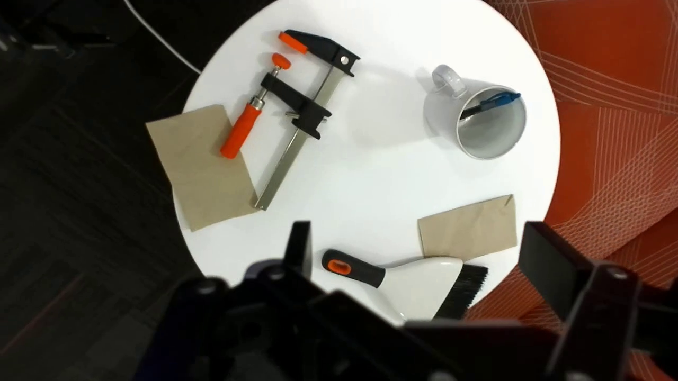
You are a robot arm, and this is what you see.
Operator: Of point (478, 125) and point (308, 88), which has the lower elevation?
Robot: Point (308, 88)
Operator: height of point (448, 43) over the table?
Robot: 0.0 cm
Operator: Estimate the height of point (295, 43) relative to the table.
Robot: 2.5 cm
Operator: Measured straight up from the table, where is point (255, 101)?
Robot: 1.7 cm
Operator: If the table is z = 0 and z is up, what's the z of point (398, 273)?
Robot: 1.9 cm
